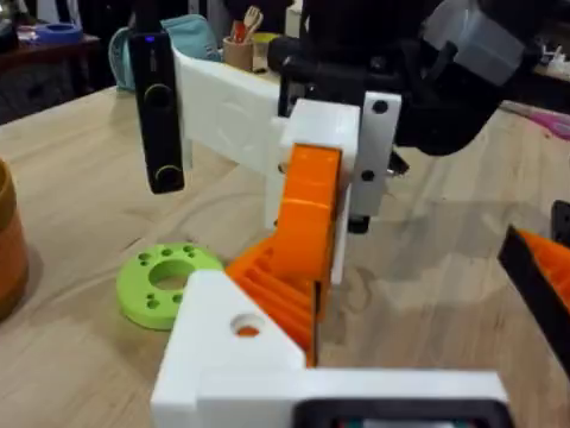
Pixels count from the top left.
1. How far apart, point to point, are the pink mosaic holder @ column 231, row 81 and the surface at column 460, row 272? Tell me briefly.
I can't find the pink mosaic holder in this picture.
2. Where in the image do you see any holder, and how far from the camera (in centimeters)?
column 135, row 289, 34.0cm
